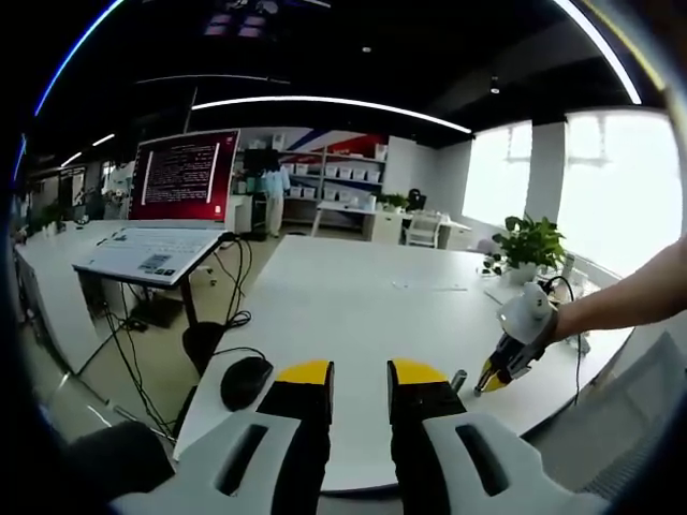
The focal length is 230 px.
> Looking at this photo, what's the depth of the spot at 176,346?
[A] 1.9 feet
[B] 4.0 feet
[B] 4.0 feet
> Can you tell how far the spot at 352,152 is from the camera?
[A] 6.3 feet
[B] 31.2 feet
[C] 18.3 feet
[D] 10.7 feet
[C] 18.3 feet
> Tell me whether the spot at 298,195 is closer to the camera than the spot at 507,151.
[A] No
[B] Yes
[A] No
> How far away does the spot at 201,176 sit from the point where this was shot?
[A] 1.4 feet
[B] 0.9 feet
[A] 1.4 feet
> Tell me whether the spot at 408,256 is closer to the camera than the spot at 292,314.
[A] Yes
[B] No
[B] No
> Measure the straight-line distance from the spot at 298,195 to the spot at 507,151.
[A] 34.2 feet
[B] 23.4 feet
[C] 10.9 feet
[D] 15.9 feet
[D] 15.9 feet
